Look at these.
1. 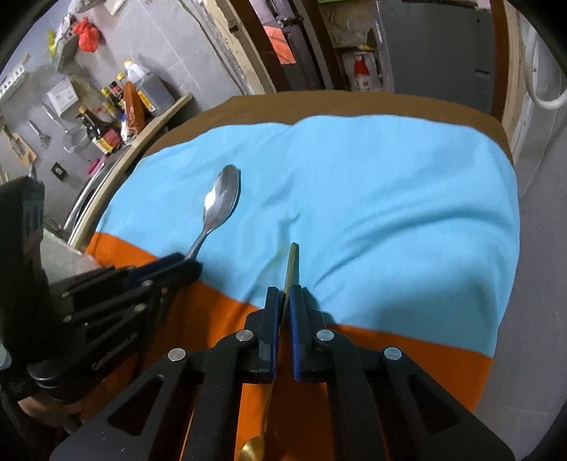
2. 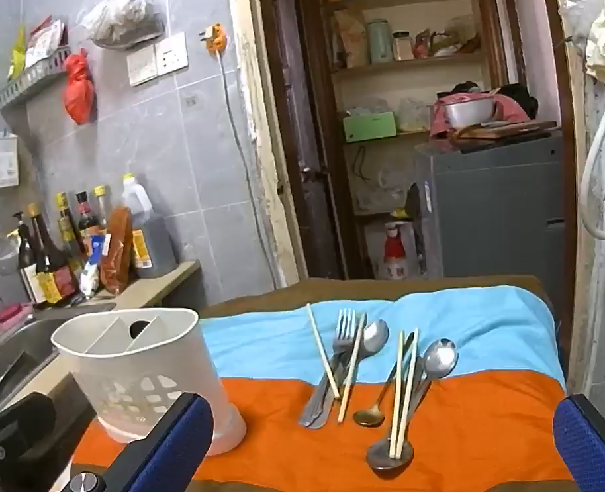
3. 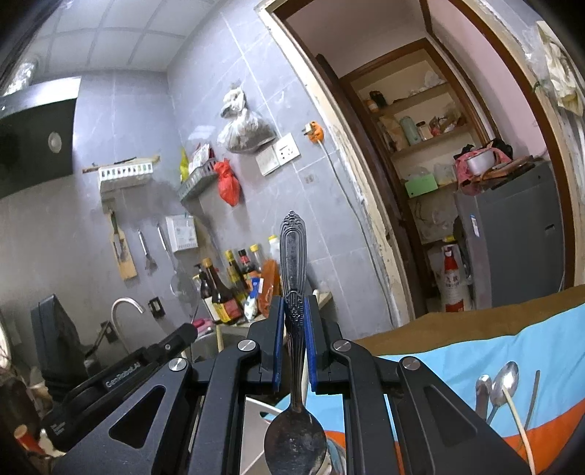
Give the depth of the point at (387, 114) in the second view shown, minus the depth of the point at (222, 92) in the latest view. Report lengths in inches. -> 42.6 inches
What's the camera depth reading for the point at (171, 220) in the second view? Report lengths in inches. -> 39.1 inches
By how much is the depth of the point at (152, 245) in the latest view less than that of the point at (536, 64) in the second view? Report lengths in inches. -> 21.1 inches
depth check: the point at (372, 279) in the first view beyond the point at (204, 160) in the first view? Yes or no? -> no
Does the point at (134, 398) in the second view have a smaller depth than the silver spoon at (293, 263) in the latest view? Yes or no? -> no
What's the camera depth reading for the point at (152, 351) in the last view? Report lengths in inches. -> 5.1 inches
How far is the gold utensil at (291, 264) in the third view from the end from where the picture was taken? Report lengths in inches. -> 4.9 inches
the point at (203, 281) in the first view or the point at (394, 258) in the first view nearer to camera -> the point at (394, 258) in the first view
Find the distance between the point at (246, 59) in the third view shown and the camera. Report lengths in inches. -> 26.6 inches
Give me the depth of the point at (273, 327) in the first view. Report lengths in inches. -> 3.4 inches
